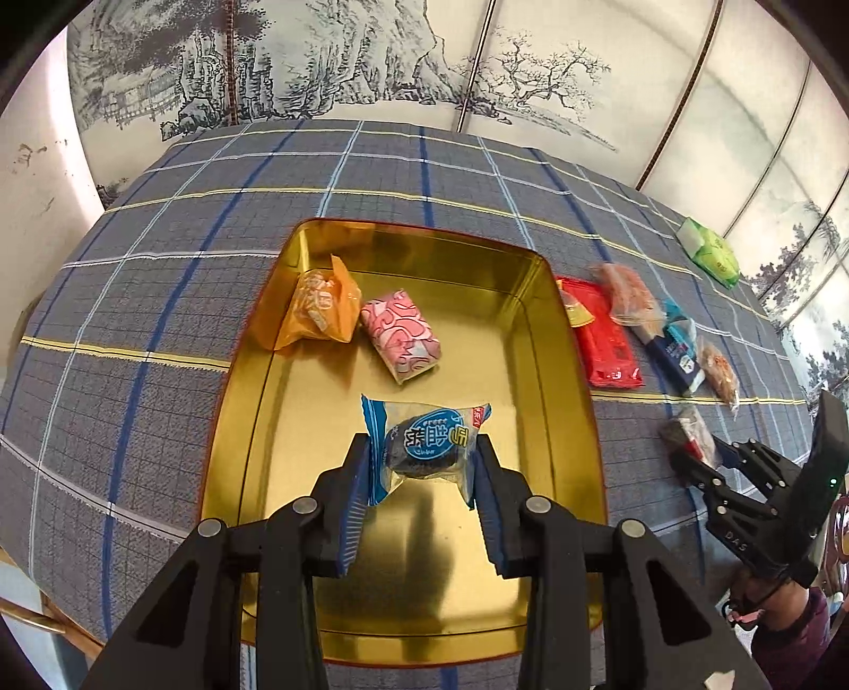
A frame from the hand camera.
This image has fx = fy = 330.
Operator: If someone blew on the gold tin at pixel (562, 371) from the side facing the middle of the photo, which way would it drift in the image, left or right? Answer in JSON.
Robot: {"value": "right"}
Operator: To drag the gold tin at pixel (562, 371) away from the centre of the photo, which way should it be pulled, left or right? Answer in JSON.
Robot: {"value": "right"}
